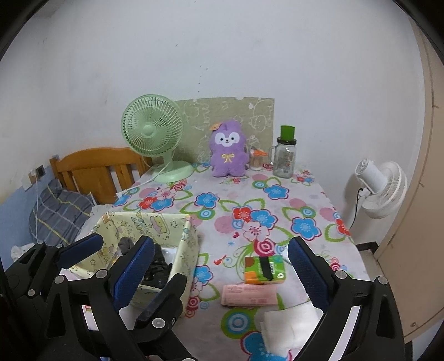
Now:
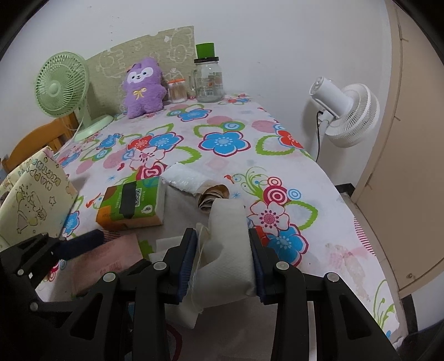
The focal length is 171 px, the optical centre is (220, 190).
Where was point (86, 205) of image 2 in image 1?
[215, 263]
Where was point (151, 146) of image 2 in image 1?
[254, 220]
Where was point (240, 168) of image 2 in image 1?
[318, 250]
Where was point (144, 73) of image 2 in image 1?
[232, 138]
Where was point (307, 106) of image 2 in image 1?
[351, 179]
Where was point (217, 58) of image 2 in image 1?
[295, 142]
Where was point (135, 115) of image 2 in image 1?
[220, 175]
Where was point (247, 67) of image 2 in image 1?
[311, 144]
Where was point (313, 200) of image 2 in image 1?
[353, 272]
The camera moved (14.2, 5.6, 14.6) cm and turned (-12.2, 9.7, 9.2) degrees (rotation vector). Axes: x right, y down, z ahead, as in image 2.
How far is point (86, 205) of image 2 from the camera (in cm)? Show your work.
In image 1: (215, 263)
Lens distortion: too large to triangulate
Estimated depth ≈ 18.7 cm
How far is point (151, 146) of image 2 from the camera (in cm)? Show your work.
In image 1: (254, 220)
Lens distortion: too large to triangulate
Estimated depth ≈ 28.5 cm
